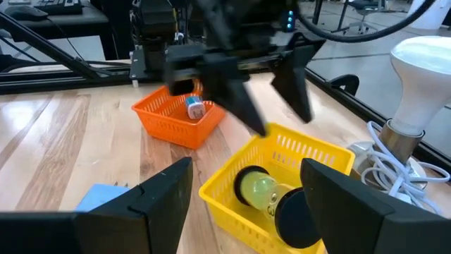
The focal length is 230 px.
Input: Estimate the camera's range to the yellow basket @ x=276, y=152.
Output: 314 mm
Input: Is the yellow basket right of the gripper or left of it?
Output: right
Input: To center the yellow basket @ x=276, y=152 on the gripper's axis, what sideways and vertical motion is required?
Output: right by 59 mm, down by 85 mm
